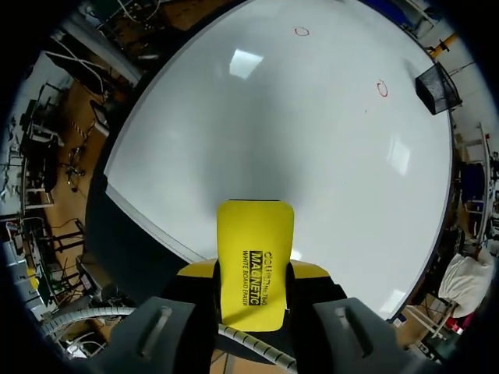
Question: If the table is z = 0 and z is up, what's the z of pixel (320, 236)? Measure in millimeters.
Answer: 0 mm

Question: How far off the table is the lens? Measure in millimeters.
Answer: 171 mm

